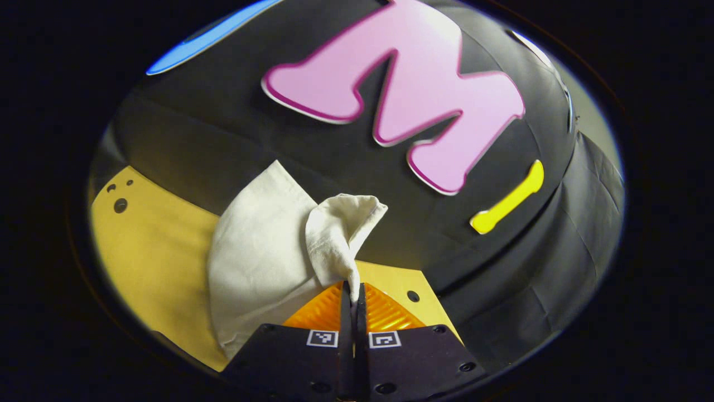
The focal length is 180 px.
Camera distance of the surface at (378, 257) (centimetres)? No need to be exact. 45 cm
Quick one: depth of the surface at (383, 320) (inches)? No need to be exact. 3 in
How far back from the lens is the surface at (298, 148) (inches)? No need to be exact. 8 in
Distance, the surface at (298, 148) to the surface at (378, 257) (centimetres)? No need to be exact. 36 cm
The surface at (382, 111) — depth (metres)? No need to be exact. 0.17 m
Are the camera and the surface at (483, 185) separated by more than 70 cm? no
